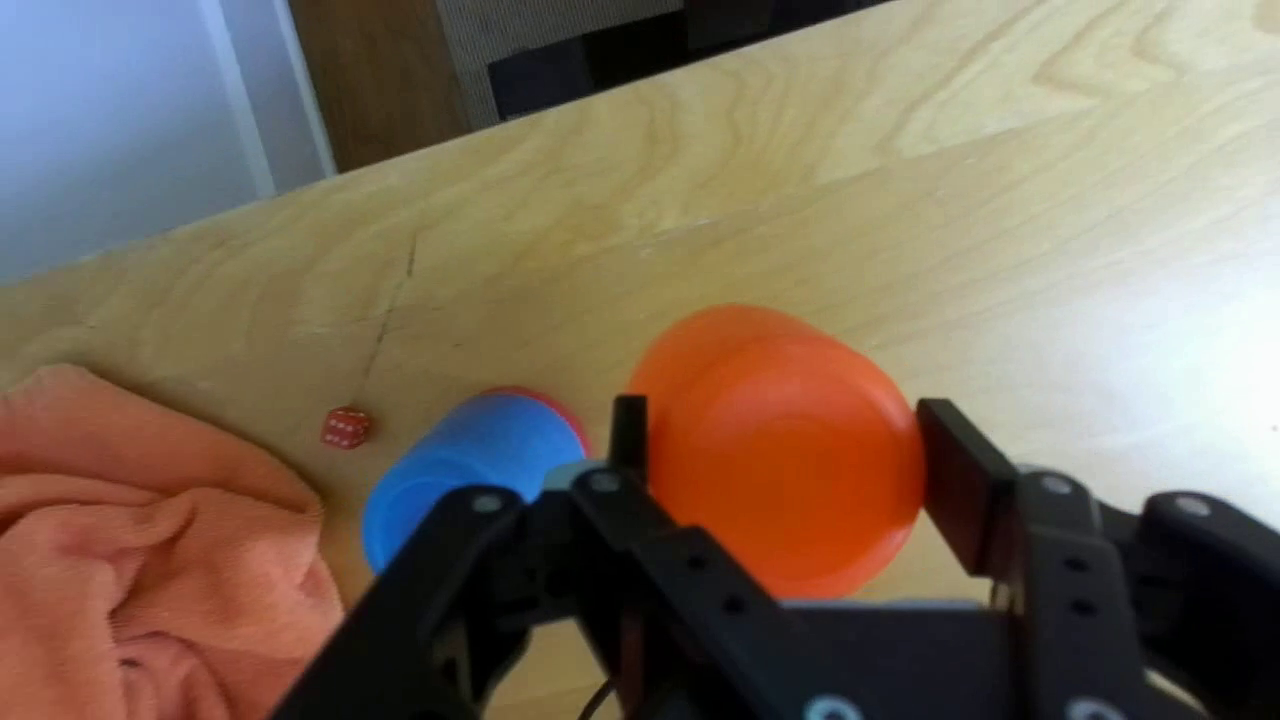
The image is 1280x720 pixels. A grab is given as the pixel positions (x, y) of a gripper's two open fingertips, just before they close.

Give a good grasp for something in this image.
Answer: [[351, 475], [352, 374]]

